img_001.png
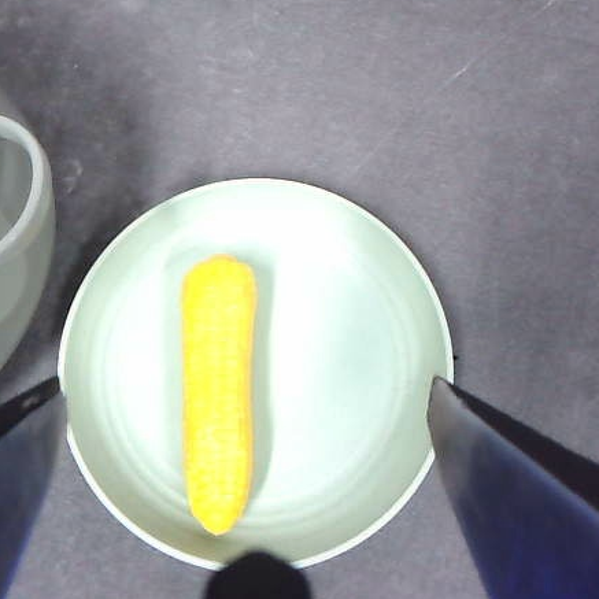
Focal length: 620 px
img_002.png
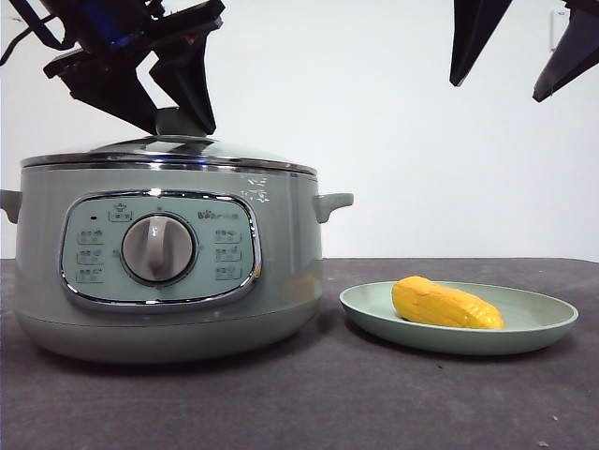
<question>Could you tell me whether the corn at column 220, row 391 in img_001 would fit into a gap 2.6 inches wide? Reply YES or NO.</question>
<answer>YES</answer>
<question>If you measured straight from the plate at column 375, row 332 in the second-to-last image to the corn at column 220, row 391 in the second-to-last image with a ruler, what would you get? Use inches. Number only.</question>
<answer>3.8</answer>
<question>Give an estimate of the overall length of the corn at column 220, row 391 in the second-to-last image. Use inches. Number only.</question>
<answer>5.4</answer>
